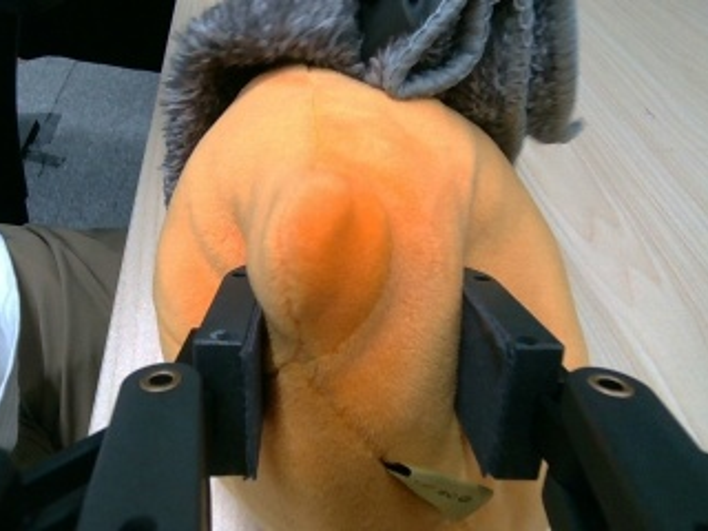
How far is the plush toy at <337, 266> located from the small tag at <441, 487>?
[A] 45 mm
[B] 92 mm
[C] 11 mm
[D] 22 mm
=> [A] 45 mm
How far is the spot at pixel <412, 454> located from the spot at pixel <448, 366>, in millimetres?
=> 17 mm
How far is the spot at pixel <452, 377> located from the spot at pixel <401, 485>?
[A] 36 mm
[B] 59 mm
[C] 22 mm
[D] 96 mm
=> [C] 22 mm
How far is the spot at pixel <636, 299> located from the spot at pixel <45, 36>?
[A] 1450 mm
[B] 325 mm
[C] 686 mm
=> [A] 1450 mm
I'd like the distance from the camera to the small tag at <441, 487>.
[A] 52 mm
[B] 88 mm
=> [B] 88 mm
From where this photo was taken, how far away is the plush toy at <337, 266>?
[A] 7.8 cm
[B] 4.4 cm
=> [A] 7.8 cm
